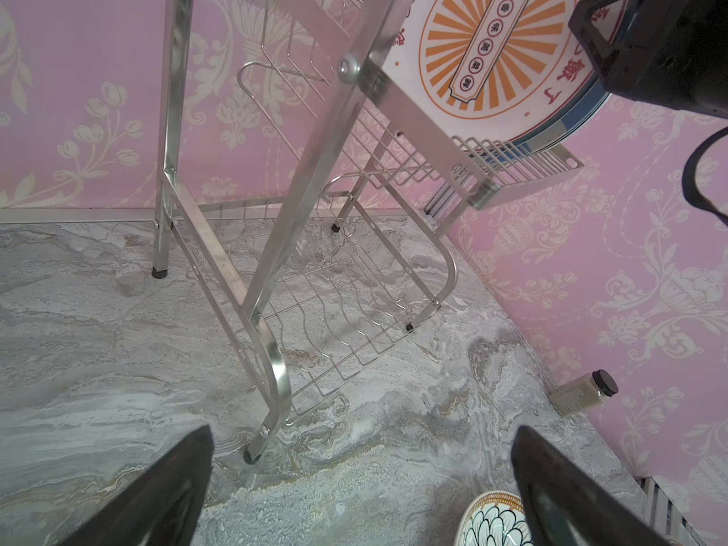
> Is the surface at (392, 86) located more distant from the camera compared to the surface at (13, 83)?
No.
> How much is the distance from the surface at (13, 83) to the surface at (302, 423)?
About 41.7 cm.
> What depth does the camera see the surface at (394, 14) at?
About 11.1 cm.
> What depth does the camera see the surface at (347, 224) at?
About 64.0 cm.
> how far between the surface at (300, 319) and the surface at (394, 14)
About 37.6 cm.
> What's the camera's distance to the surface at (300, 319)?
About 44.1 cm.
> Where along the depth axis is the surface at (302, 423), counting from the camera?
About 35.9 cm.
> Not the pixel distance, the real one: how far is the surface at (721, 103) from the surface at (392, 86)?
About 15.9 cm.
